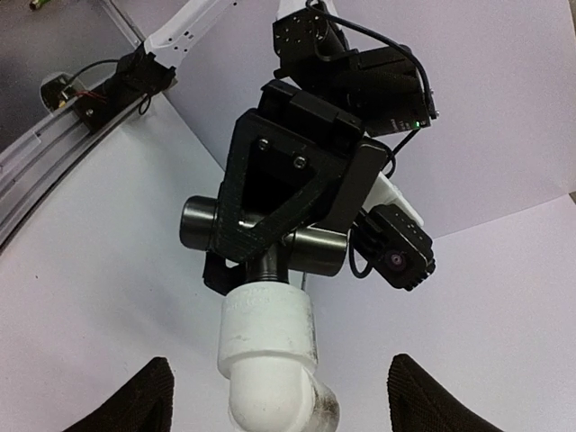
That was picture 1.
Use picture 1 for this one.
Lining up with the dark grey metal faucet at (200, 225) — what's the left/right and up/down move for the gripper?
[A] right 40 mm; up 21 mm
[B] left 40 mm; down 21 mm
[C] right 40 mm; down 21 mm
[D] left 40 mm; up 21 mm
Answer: [D]
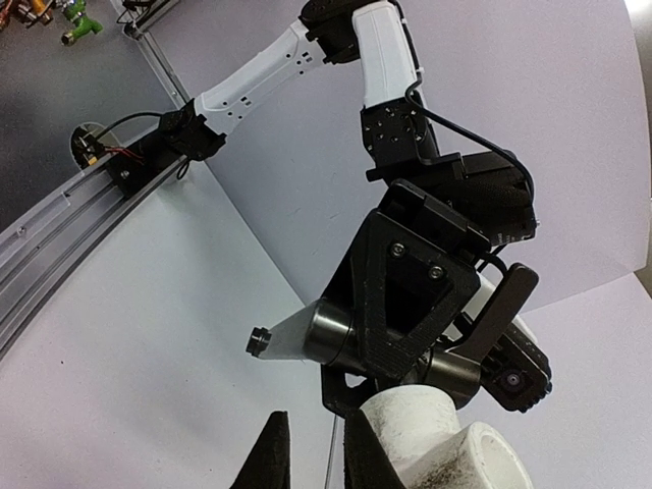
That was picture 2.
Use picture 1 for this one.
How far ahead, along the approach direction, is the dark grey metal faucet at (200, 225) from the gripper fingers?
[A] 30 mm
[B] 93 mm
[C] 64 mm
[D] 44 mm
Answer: [C]
